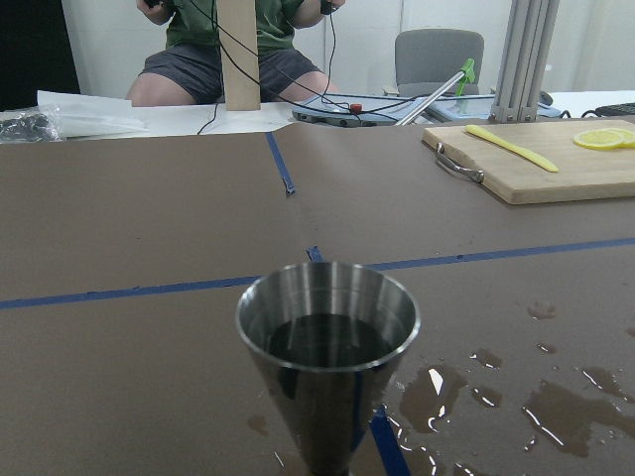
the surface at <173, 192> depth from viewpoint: 0.489 m
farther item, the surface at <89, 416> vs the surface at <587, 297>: The surface at <587, 297>
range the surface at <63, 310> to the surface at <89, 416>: 0.104 m
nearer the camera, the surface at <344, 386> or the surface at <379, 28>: The surface at <344, 386>
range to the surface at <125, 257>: 0.374 m
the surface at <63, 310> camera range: 0.312 m
